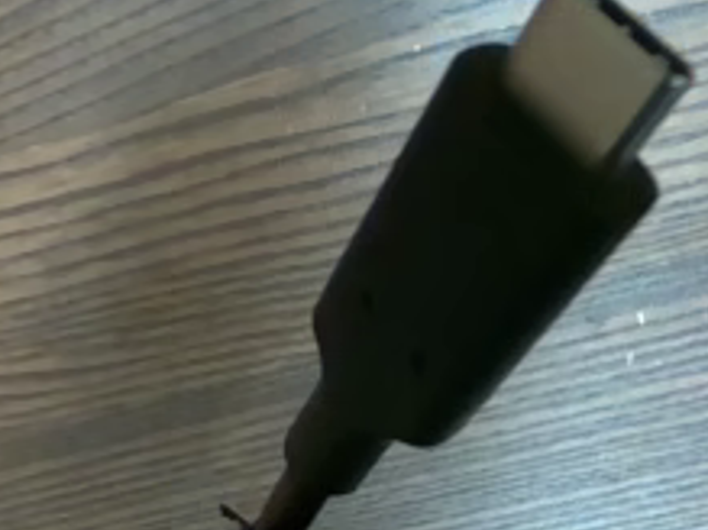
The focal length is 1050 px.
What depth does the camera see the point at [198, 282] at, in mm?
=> 270
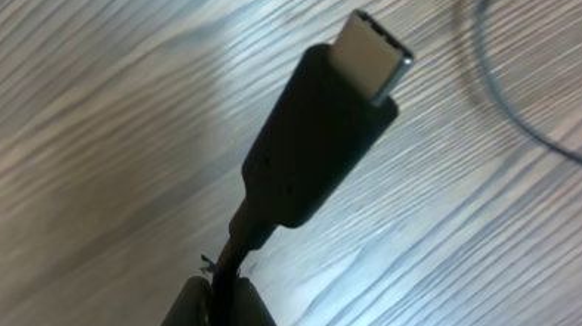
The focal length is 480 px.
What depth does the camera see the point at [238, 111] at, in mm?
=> 255
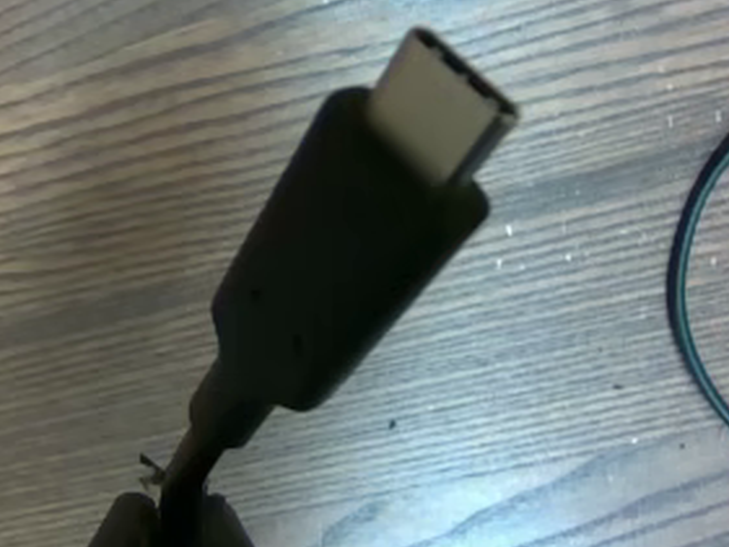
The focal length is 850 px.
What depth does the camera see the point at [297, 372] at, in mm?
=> 78
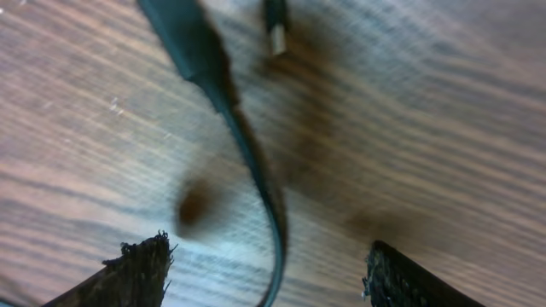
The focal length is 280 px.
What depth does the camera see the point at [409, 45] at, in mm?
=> 79
